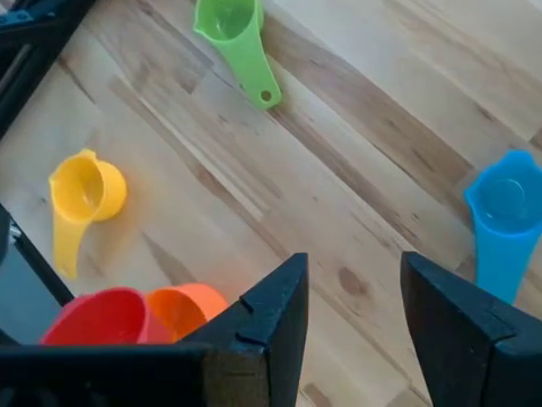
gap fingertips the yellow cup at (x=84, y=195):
415 millimetres.
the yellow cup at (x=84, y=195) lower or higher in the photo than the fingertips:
Higher.
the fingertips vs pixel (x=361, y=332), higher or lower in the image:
Higher.
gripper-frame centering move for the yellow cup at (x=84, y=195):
284 millimetres to the left and 78 millimetres down.
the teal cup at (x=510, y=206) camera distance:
304 millimetres.
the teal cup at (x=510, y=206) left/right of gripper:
Right.
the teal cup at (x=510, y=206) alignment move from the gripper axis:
144 millimetres to the right and 52 millimetres down.
